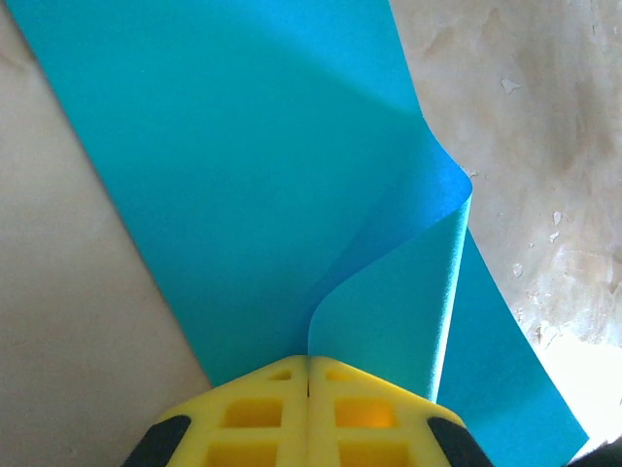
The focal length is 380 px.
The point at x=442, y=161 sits 5 inches from the camera.
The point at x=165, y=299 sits 3 inches from the camera.
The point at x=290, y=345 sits 4 inches from the camera.
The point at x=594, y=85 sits 9 inches from the camera.
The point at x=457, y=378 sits 5 inches from the camera.
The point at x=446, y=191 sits 5 inches from the camera.
